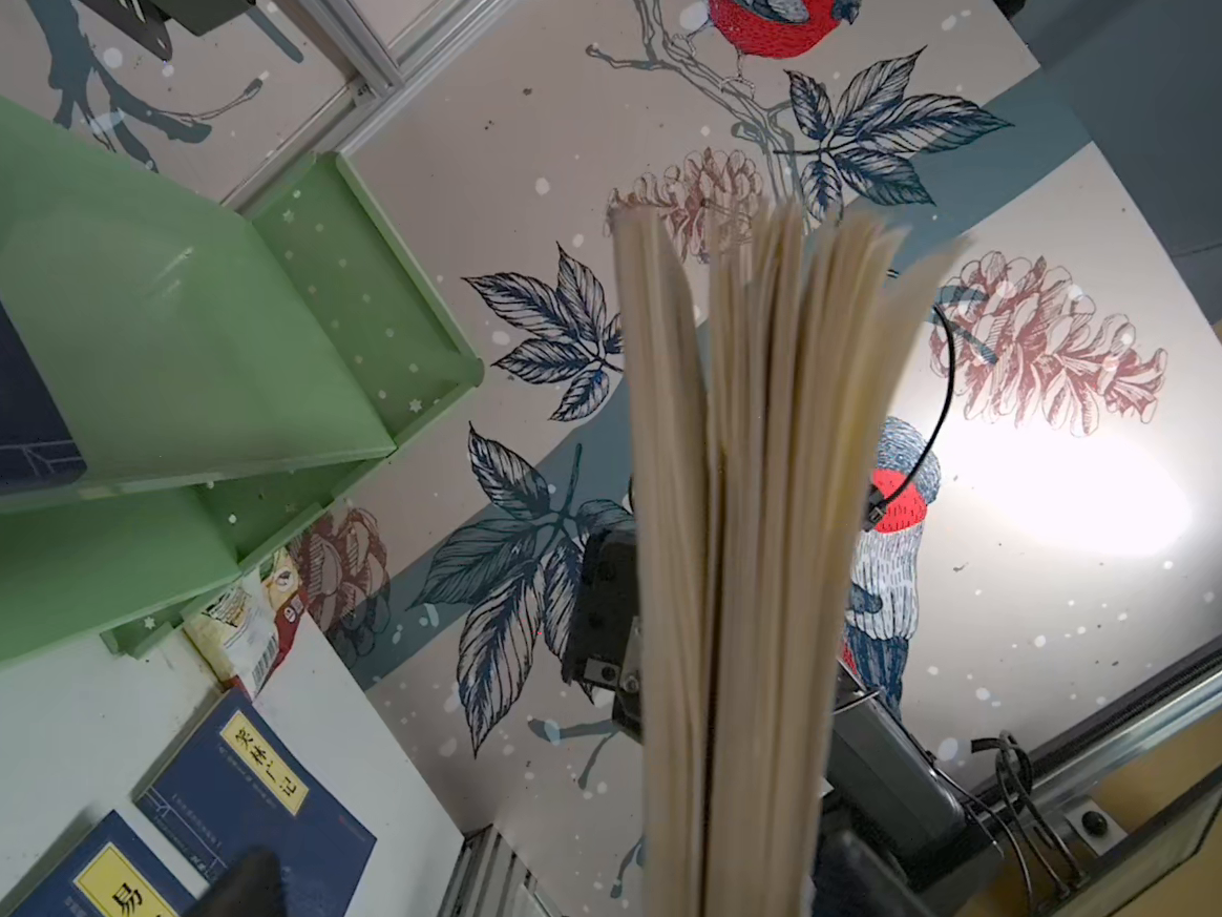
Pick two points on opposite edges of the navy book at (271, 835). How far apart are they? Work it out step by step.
Real span ~ 18.6 cm
Opposite edges: (184, 741), (344, 914)
Span in the image = sqrt((344 - 184)**2 + (914 - 741)**2) = 236 px
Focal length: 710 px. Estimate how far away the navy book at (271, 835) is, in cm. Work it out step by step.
Distance = focal length * real span / span in the image = 710 * 18.6 / 236 = 56.0 cm
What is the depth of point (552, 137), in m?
0.781
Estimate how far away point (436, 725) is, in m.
0.876
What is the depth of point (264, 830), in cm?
56.0
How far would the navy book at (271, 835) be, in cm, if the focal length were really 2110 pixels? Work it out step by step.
Distance = focal length * real span / span in the image = 2110 * 18.6 / 236 = 166.3 cm
